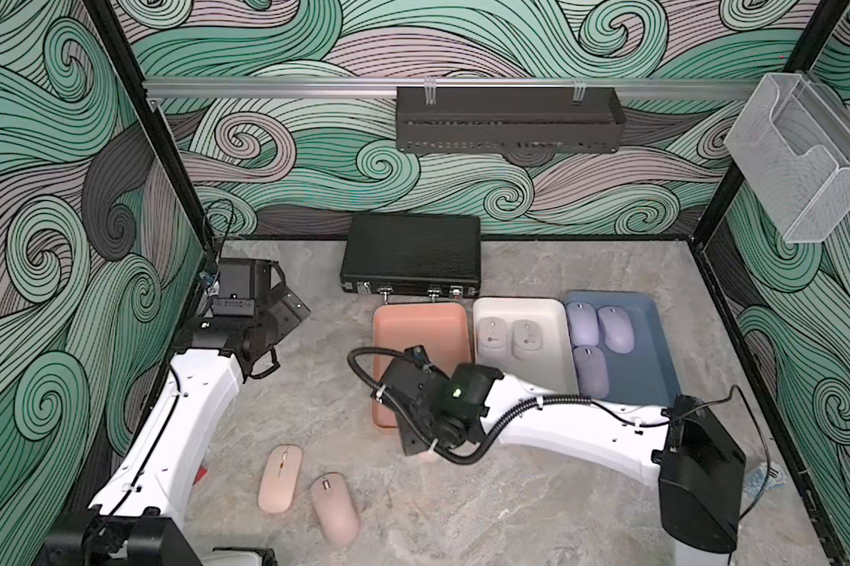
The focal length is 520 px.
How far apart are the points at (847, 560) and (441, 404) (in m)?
0.774
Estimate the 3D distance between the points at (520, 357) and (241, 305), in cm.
56.8
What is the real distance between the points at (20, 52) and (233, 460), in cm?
69.0
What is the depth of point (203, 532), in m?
0.821
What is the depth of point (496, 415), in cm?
53.7
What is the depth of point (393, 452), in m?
0.906
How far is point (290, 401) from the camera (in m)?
0.972
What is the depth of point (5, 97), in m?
0.687
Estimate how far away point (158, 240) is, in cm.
107.7
